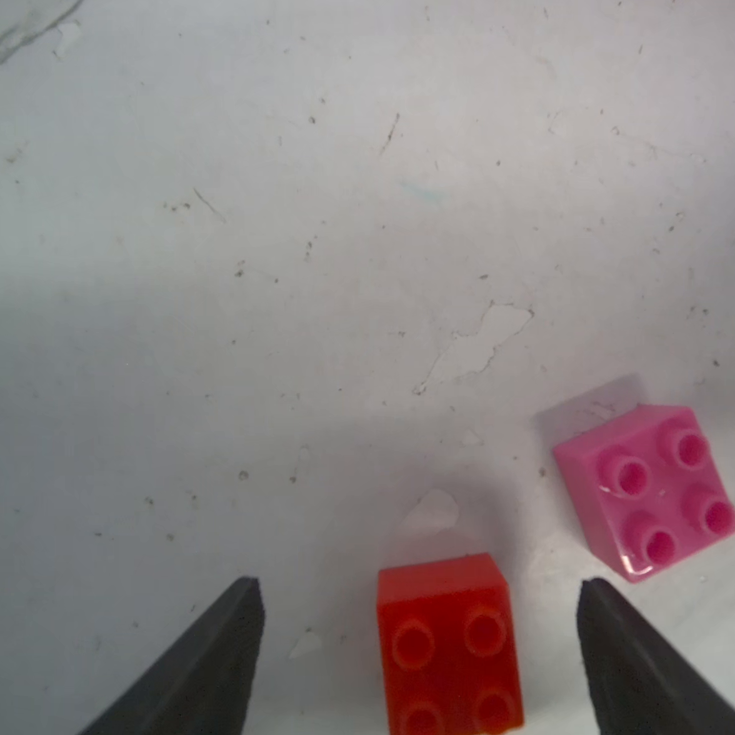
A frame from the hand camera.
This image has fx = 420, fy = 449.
> With y measured upward from the image's bottom edge, is the y of the red lego brick at (x=449, y=653) greater than the y of the pink brick at (x=640, y=473)?
no
> Would the red lego brick at (x=449, y=653) have to shift right in the image to move horizontally toward the pink brick at (x=640, y=473)?
yes
> In a selfie-style mirrored version of this photo, is the pink brick at (x=640, y=473) on the right side?
no
